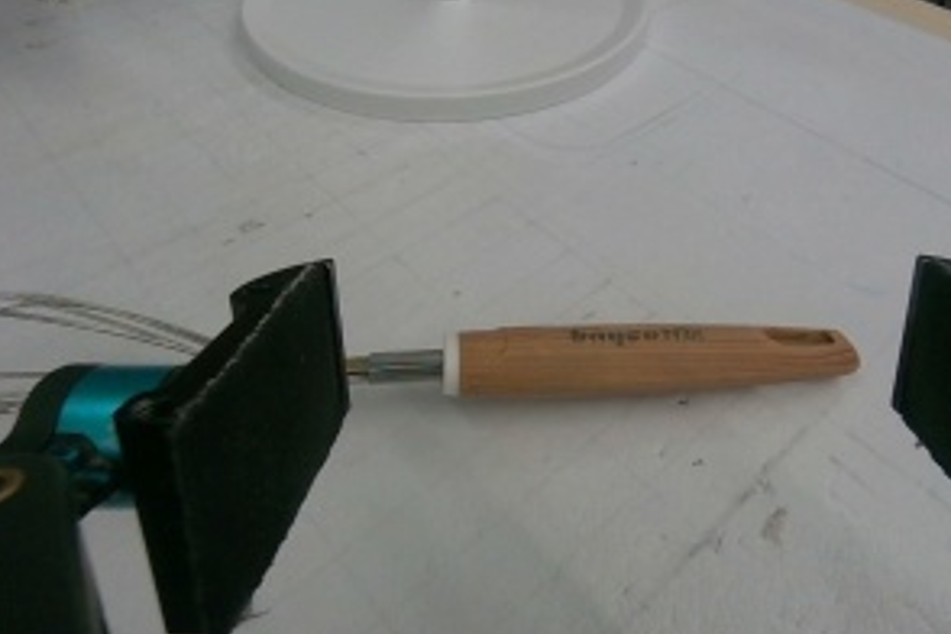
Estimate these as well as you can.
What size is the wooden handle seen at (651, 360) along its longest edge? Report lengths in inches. 4.6in
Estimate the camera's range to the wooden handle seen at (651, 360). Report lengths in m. 0.193m
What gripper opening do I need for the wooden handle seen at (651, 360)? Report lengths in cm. 1.9cm
